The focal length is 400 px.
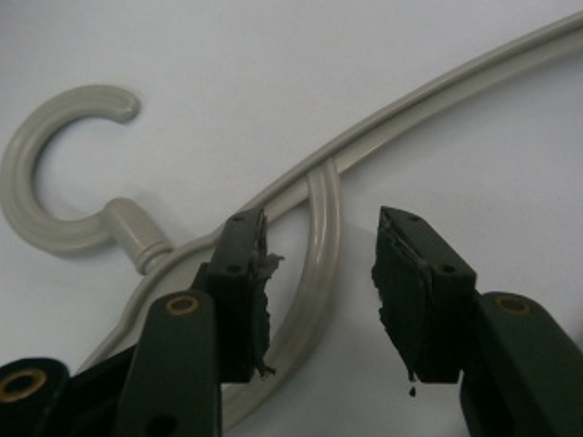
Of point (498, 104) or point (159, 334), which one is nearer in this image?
point (159, 334)

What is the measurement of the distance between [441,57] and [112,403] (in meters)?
0.13

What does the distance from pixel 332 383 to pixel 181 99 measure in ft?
0.36

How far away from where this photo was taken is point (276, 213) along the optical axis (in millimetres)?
126

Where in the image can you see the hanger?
[487, 84]

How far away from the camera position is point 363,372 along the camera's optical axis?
117mm

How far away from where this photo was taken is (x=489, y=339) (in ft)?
0.20

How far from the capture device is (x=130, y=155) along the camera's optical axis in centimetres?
14.4

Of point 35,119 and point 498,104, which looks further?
point 35,119

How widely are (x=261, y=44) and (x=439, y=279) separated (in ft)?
0.36

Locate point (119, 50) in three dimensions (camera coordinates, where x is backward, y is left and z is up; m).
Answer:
(-0.153, 0.067, 0.066)

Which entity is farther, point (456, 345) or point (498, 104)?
point (498, 104)

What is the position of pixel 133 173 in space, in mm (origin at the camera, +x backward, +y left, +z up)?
(-142, 57, 16)

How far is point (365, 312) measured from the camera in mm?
120

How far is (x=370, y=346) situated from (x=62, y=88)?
150mm

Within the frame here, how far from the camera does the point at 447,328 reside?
7.2 centimetres

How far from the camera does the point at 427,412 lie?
0.11m

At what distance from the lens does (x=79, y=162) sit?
5.79 inches
